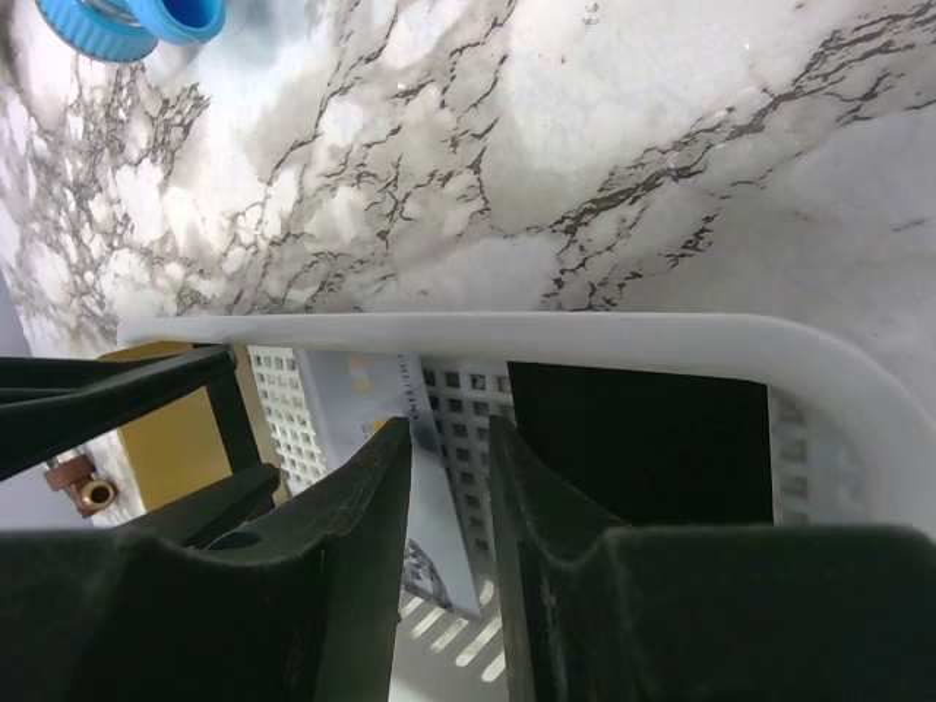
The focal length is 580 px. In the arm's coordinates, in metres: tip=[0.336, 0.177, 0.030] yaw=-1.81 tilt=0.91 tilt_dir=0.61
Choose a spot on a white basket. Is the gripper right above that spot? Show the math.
White basket: at (829, 394)
Where the gripper would land: (481, 414)
Gap right in the image ≈ 0.080 m
Gap up in the image ≈ 0.029 m
Image right, in the arm's axes = (cos(yaw), sin(yaw)) = (cos(-1.81), sin(-1.81)) = (-0.237, -0.972)
Image up, in the arm's axes = (-sin(yaw), cos(yaw)) = (0.972, -0.237)
Move = gap right × image right + gap up × image up = 0.080 × (-0.237, -0.972) + 0.029 × (0.972, -0.237) = (0.009, -0.085) m
New position = tip + move = (0.336, 0.177) + (0.009, -0.085) = (0.345, 0.092) m
Distance to move = √(0.009² + (-0.085)²) = 0.085 m
Lined up (within 0.02 m)? 0.085 ≥ 0.02, so no
